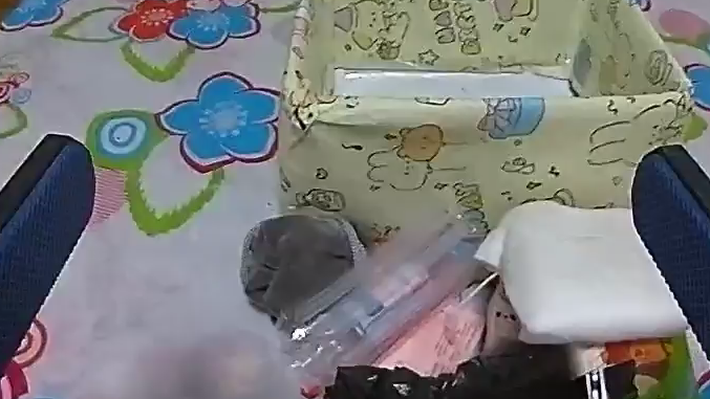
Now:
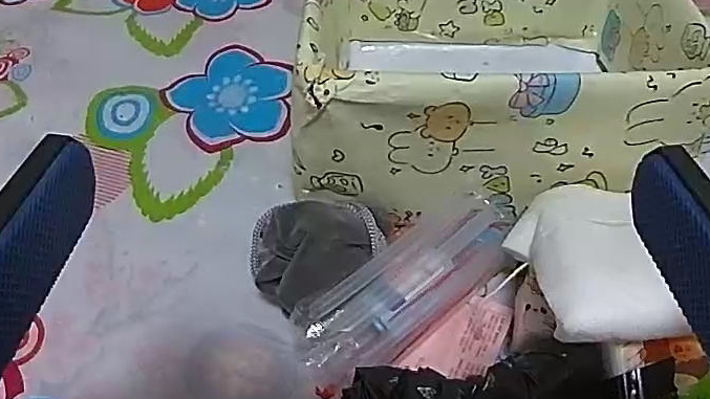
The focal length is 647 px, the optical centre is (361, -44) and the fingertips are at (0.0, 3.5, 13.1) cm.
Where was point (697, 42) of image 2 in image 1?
[659, 69]
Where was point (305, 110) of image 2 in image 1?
[291, 132]
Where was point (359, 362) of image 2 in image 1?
[340, 363]
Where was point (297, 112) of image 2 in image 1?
[284, 134]
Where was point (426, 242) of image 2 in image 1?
[403, 254]
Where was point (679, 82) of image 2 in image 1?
[638, 106]
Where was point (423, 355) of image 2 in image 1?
[401, 358]
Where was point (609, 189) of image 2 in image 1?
[576, 205]
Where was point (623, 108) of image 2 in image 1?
[586, 130]
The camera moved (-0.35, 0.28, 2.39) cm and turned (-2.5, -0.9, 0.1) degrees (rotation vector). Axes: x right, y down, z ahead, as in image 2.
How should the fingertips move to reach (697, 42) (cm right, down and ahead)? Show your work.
In image 1: (659, 69)
Lens distortion: too large to triangulate
Estimated depth ≈ 27.6 cm
Right of the camera ≈ 16.0 cm
Down from the camera ≈ 4.1 cm
Offset = (right, down, depth) − fingertips = (16.0, 4.1, 27.6) − (0.0, 3.5, 13.1) = (16.0, 0.6, 14.5) cm
Is that point where the fingertips would close? no
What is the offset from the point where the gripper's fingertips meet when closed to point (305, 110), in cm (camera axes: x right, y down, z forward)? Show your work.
In image 1: (291, 132)
Lens distortion: small
Without the rotation = (291, 132) rotated by (2.5, 0.9, -0.1) degrees = (302, 102)
Shift in y = 102 − 110 = -8 px, too small to triangulate
Estimated depth ≈ 25.2 cm
Right of the camera ≈ -2.2 cm
Down from the camera ≈ 6.2 cm
Offset = (right, down, depth) − fingertips = (-2.2, 6.2, 25.2) − (0.0, 3.5, 13.1) = (-2.2, 2.7, 12.1) cm
Is that point where the fingertips would close? no
